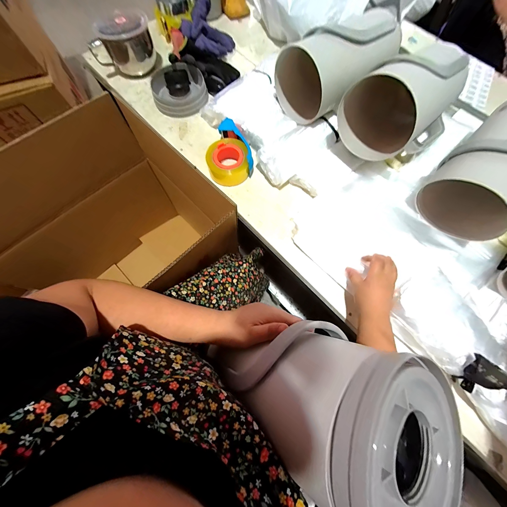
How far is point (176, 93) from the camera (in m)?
0.628
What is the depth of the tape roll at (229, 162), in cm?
58.0
